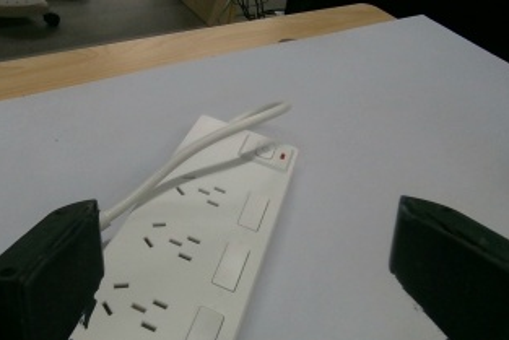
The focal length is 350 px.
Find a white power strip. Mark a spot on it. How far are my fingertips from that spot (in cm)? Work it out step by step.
Where the fingertips would meet: pixel (242, 215), depth ≈ 11.2 cm
White power strip: pixel (184, 252), depth ≈ 20.5 cm
Forward = object depth - fingertip depth = 20.5 - 11.2 = 9.3 cm
Right of the fingertips ≈ -2.5 cm
Down from the fingertips ≈ 2.7 cm
Straight-line distance = sqrt(forward^2 + right^2 + down^2) = sqrt(9.3^2 + (-2.5)^2 + 2.7^2) = 10.0 cm
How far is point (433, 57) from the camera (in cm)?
47.1
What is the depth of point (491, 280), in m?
0.07
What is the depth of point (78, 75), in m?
0.38
